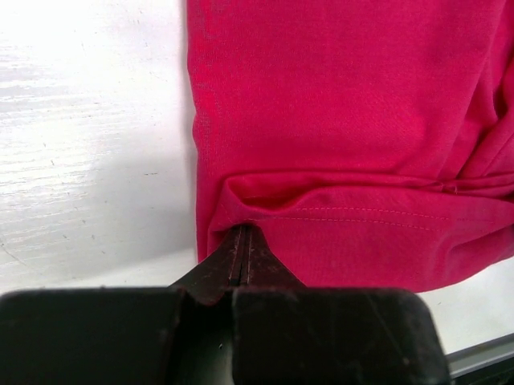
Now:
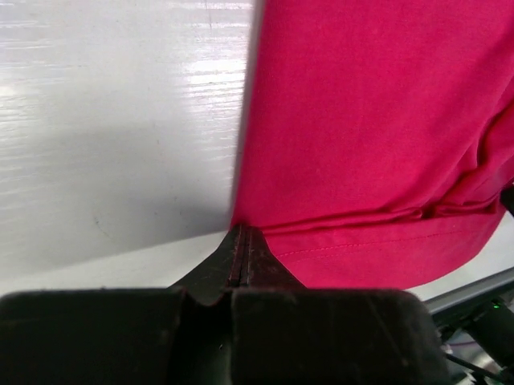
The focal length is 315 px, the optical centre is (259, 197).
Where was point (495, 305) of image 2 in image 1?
out of view
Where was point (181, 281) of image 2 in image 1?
on the gripper
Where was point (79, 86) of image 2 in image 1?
out of view
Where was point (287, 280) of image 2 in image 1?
on the gripper
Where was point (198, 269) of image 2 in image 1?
on the gripper
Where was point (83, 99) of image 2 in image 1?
out of view
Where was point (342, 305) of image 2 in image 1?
on the gripper
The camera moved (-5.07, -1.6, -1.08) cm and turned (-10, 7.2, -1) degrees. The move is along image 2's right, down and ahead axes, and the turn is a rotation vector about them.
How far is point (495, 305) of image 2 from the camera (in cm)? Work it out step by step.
Same point in image 1: out of view, so can't triangulate
Depth by eye ≈ 41.4 cm
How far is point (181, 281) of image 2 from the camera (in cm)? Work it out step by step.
Same point in image 1: it moves with the camera, so can't triangulate
Depth by eye ≈ 8.5 cm
